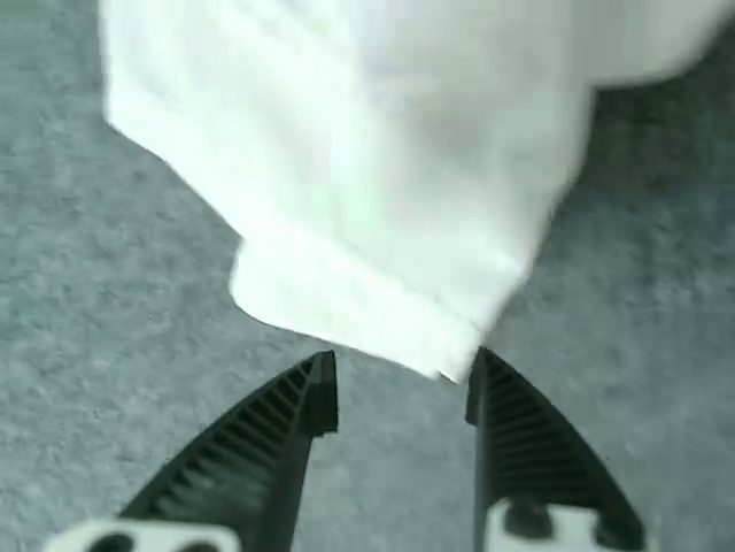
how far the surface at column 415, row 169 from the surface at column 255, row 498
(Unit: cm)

12.6 cm

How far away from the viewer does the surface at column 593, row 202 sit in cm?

17.1 cm

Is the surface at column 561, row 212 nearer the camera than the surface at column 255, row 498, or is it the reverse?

the surface at column 255, row 498

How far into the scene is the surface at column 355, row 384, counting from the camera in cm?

20.3 cm

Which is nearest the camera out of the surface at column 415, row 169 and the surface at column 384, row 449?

the surface at column 415, row 169

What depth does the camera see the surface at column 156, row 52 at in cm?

18.9 cm

